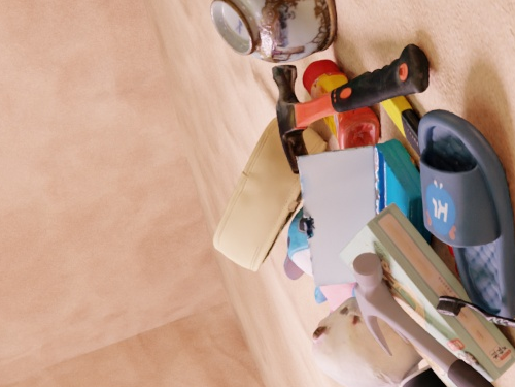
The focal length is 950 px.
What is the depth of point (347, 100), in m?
0.981
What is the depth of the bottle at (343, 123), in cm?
110.4
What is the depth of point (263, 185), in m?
1.318
